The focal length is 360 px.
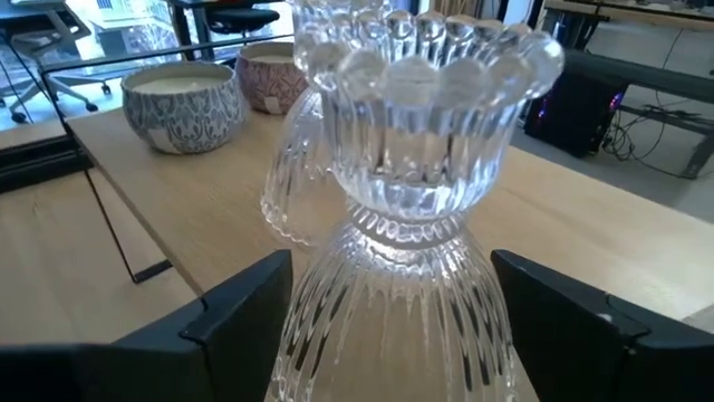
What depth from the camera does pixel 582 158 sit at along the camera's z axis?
87.66 inches

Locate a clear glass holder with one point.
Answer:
(407, 180)

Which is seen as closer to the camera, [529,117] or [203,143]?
[203,143]

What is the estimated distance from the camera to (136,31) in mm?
2852

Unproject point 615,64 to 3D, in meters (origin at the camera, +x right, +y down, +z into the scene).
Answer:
(1.417, -0.773, 2.016)

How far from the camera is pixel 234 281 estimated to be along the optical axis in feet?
0.267

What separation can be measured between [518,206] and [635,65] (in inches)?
96.30

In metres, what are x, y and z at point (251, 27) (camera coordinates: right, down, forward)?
(-0.826, -1.291, 2.666)

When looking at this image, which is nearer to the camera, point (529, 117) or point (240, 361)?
point (240, 361)

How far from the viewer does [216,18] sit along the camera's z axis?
7.872 ft

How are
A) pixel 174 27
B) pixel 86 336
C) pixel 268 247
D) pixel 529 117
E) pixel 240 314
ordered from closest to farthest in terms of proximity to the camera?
1. pixel 240 314
2. pixel 268 247
3. pixel 86 336
4. pixel 174 27
5. pixel 529 117

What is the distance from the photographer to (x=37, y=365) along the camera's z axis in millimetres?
34

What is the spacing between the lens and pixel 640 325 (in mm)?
62

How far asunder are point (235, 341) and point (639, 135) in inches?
110.54

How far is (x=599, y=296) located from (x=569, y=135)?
8.309 ft

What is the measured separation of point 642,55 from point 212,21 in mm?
2827

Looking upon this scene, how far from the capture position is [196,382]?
0.055 metres

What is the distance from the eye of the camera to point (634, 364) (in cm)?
5.8
